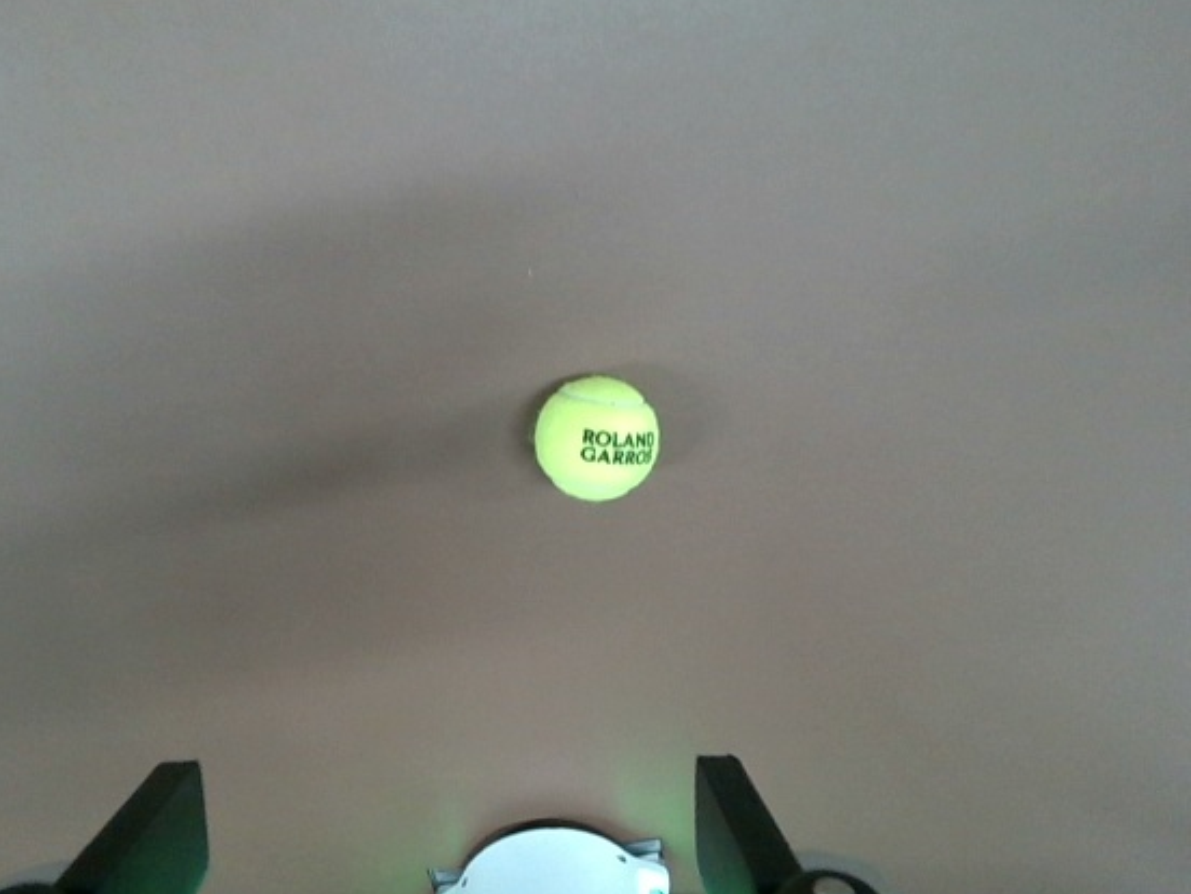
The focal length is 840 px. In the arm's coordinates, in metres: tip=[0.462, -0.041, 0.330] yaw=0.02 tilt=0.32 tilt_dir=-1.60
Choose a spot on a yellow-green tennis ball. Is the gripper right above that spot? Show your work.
Yellow-green tennis ball: pixel (594, 430)
Going straight down, the gripper lands at: (487, 320)
Offset right in the image ~ 0.056 m
Offset up in the image ~ -0.044 m
Image right, in the arm's axes = (cos(yaw), sin(yaw)) = (cos(0.02), sin(0.02)) = (1.000, 0.020)
Image up, in the arm's axes = (-sin(yaw), cos(yaw)) = (-0.020, 1.000)
Move = offset right * image right + offset up * image up = 0.056 * (1.000, 0.020) + (-0.044) * (-0.020, 1.000) = (0.057, -0.043) m
Target = tip + move = (0.462, -0.041) + (0.057, -0.043) = (0.519, -0.084) m
Length of the move = sqrt(0.057**2 + (-0.043)**2) = 0.071 m
Lined up (within 0.02 m)? 0.071 >= 0.02, so no
